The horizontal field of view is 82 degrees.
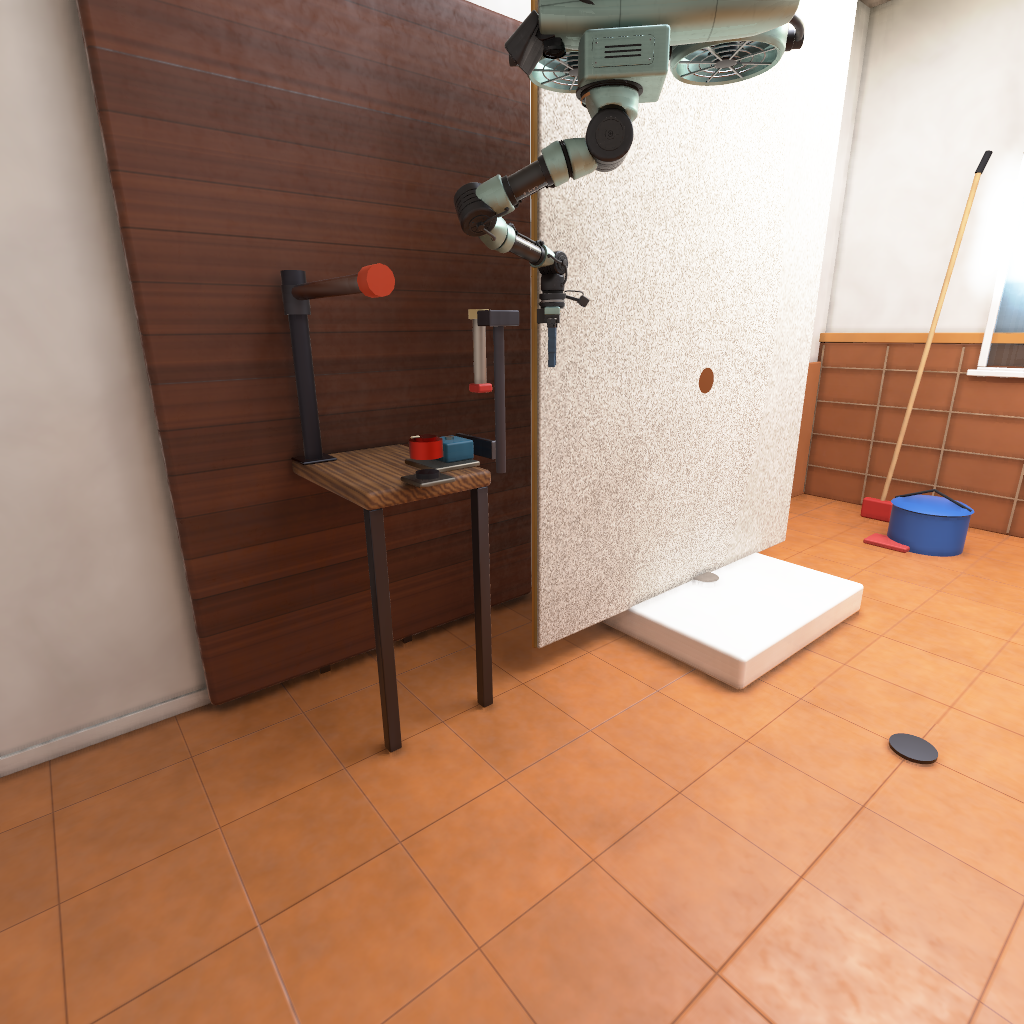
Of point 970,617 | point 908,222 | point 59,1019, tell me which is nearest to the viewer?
point 59,1019

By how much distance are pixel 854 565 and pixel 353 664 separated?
2.533m

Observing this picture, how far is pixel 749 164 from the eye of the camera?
2183mm

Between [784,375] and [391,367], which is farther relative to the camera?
[784,375]

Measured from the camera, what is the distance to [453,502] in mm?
2333

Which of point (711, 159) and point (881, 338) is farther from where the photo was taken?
point (881, 338)

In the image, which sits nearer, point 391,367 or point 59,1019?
point 59,1019

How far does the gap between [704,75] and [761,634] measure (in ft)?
5.607

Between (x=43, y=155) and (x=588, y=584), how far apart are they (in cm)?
195.2

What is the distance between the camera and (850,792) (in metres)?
1.575

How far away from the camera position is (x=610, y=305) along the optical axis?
1.902m

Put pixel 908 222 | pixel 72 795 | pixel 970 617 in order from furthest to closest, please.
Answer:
pixel 908 222 > pixel 970 617 > pixel 72 795

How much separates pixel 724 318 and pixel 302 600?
1.897 meters

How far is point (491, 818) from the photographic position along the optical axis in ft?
4.939

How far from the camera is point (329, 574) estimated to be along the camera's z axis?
6.790 ft

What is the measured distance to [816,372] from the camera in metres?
4.058

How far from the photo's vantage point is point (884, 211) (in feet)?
12.049

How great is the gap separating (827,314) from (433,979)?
14.258 feet

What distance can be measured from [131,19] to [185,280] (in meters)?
0.586

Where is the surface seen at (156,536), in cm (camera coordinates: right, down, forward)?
(-107.3, 7.4, 178.0)

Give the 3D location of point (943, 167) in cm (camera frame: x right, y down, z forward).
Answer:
(249.2, -198.9, 340.6)

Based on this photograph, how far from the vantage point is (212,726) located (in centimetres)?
187.0

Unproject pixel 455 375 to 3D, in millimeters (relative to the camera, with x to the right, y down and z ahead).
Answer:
(-211, -511, 2207)
